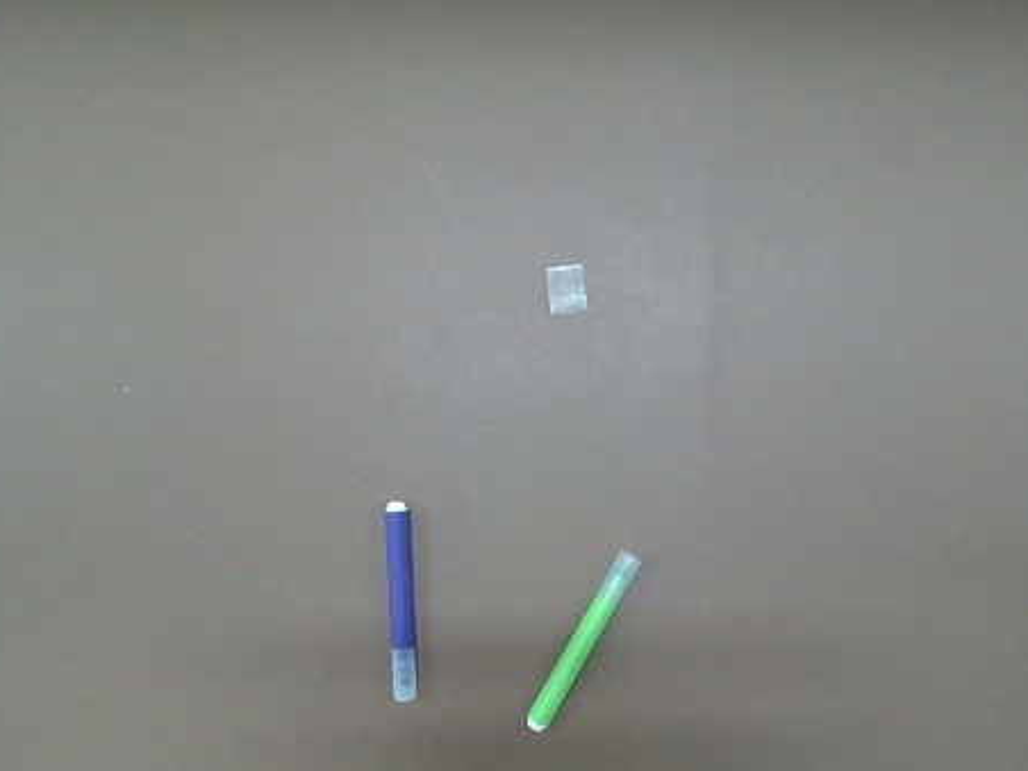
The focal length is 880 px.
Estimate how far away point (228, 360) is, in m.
0.585
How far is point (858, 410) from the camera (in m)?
0.559
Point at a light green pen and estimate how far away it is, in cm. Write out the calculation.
Location: (601, 608)
Endpoints: (534, 728), (631, 555)
Span in pixels = √((631 - 534)² + (728 - 555)²) = 198 px
Real span ≈ 12.9 cm
Distance = focal length · real span / span in pixels = 880 · 12.9 / 198 = 57.3 cm
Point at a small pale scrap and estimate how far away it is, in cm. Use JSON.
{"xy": [567, 278], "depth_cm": 56.6}
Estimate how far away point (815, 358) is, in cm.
55.9
